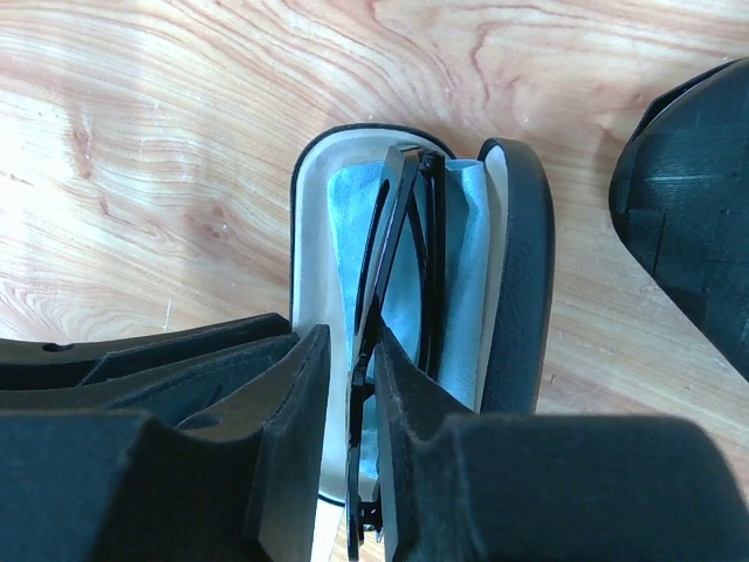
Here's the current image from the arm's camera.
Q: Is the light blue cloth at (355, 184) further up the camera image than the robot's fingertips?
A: yes
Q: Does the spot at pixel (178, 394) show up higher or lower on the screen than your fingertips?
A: lower
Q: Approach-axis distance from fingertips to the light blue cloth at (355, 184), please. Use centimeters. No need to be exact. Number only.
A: 4
